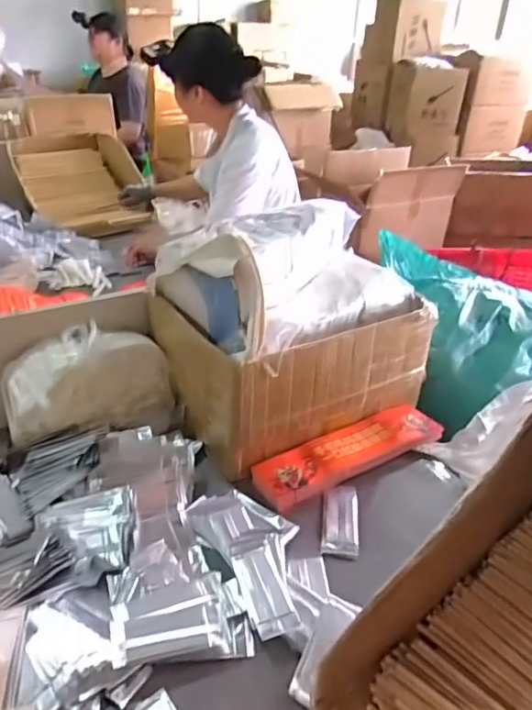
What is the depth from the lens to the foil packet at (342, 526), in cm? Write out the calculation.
Opposite edges: (341, 485), (341, 558)
Actual size across the view ≈ 10.3 cm
Size in the image = 558 - 485 = 73 px
Focal length ≈ 530 px
Depth = focal length * actual size / size in the image = 530 * 10.3 / 73 = 74.8 cm
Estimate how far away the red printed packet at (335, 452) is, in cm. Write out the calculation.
Opposite edges: (259, 493), (425, 416)
Actual size across the view ≈ 29.9 cm
Size in the image = sqrt((425 - 259)^2 + (493 - 416)^2) = 183 px
Depth = focal length * actual size / size in the image = 530 * 29.9 / 183 = 86.6 cm
